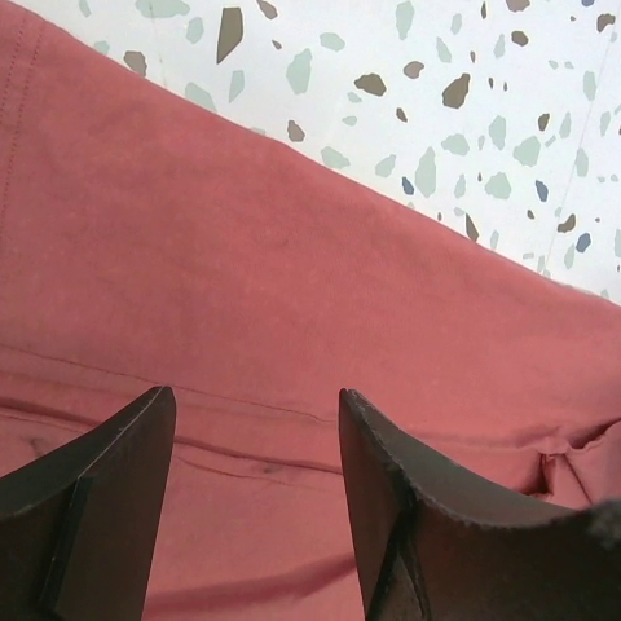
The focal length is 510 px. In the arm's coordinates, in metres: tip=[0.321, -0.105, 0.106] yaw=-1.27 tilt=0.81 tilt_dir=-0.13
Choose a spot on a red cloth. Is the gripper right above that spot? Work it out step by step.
Red cloth: pixel (249, 259)
Where the gripper would land: (179, 345)
Offset right in the image: about 0.034 m
Offset up in the image: about 0.040 m
Image right, in the arm's axes = (cos(yaw), sin(yaw)) = (cos(-1.27), sin(-1.27)) = (0.296, -0.955)
Image up, in the arm's axes = (-sin(yaw), cos(yaw)) = (0.955, 0.296)
Move = offset right * image right + offset up * image up = 0.034 * (0.296, -0.955) + 0.040 * (0.955, 0.296) = (0.048, -0.021) m
Target = tip + move = (0.321, -0.105) + (0.048, -0.021) = (0.369, -0.126) m
Length of the move = sqrt(0.048^2 + (-0.021)^2) = 0.052 m
Lined up (within 0.02 m)? 0.052 >= 0.02, so no
